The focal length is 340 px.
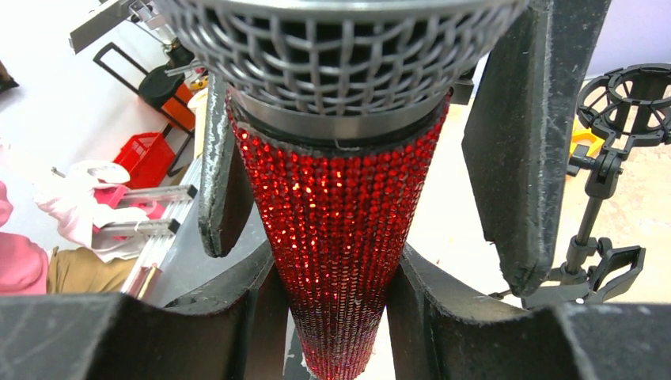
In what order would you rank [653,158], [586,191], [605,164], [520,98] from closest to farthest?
1. [520,98]
2. [605,164]
3. [586,191]
4. [653,158]

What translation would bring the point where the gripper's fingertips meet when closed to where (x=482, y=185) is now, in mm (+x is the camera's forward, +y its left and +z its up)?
(-50, -42, 29)

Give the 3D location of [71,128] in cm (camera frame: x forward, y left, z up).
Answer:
(219.6, 174.9, 42.8)

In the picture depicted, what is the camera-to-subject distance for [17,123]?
1.97 m

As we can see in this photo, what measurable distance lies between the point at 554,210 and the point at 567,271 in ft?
1.34

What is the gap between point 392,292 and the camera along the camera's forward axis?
0.11 metres

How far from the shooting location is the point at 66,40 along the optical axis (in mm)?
2166

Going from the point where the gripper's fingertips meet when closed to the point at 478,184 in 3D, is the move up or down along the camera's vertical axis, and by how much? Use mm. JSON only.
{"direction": "up", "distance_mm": 29}

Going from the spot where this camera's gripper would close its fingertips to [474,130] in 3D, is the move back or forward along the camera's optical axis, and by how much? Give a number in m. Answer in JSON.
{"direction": "back", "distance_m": 0.040}

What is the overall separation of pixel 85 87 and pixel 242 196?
2.84m

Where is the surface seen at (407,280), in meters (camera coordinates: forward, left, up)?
(0.094, -0.018, -0.024)

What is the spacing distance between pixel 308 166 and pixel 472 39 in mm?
32

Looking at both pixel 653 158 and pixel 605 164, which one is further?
pixel 653 158

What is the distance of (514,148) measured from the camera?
8.0 cm

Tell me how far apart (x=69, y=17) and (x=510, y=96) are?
297.5cm

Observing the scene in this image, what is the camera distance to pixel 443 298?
0.253 ft

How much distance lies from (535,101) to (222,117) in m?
0.07

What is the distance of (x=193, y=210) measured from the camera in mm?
880

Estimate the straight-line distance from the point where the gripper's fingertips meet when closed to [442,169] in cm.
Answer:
58.5

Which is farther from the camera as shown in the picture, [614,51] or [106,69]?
[106,69]

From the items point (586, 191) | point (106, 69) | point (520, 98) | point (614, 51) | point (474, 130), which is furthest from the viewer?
point (106, 69)

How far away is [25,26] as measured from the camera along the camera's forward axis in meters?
2.00

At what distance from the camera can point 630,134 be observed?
0.28 m

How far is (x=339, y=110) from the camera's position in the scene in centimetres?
5.3

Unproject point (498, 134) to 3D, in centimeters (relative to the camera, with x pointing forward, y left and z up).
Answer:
(8.9, -4.1, 1.6)

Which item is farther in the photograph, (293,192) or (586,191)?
(586,191)

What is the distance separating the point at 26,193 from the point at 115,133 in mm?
739
